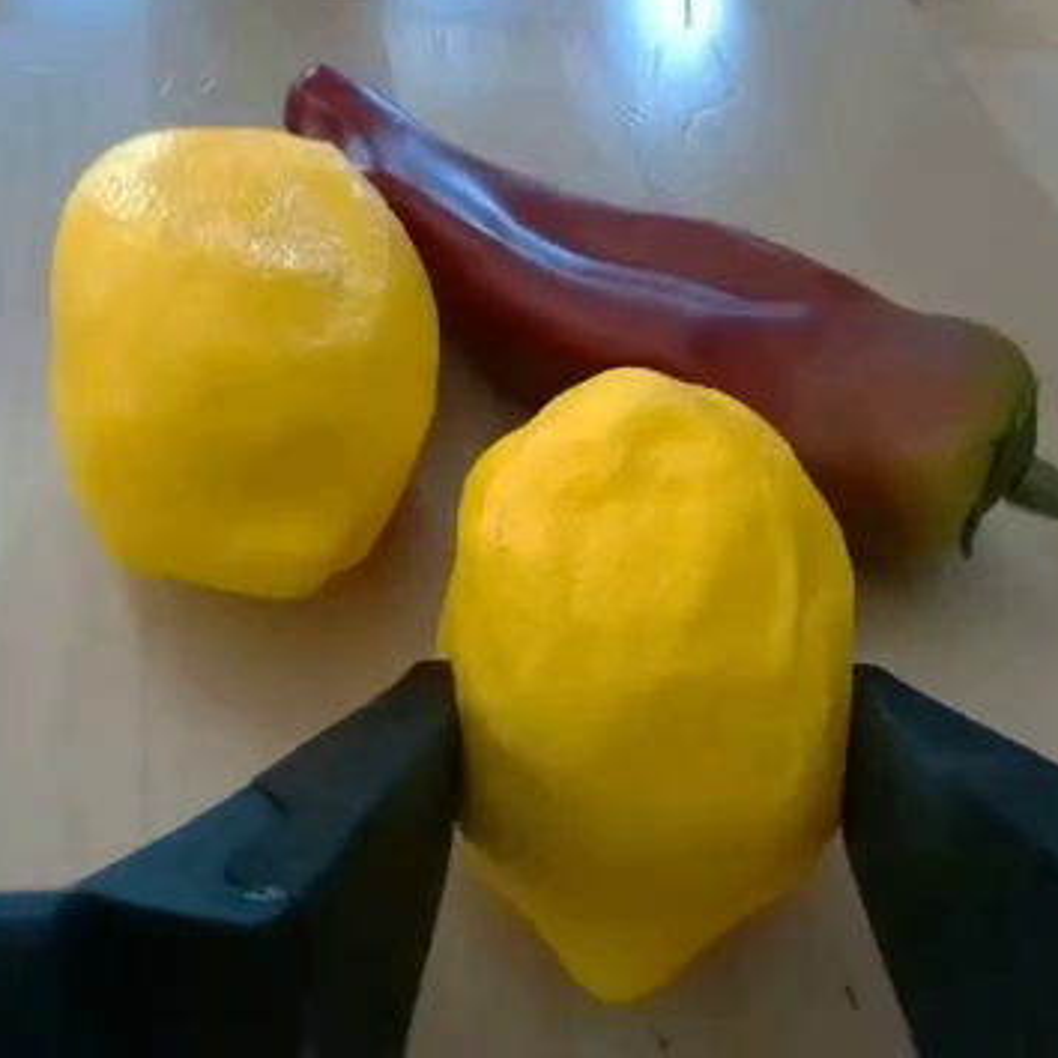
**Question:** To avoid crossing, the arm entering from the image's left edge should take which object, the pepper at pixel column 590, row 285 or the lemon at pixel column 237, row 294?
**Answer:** the lemon

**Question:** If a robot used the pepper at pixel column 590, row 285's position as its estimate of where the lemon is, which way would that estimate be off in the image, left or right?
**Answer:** right

